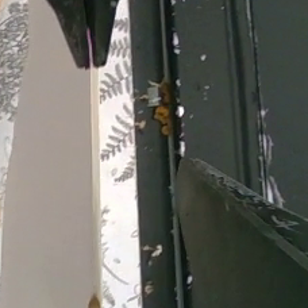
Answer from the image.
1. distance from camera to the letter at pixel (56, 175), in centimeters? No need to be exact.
Close to 23 centimeters.
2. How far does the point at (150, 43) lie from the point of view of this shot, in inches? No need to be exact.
Roughly 17 inches from the viewpoint.
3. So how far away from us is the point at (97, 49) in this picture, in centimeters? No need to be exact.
The point at (97, 49) sits about 19 centimeters away.
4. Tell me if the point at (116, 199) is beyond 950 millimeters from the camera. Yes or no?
No.
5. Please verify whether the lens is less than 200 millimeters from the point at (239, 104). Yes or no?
No.
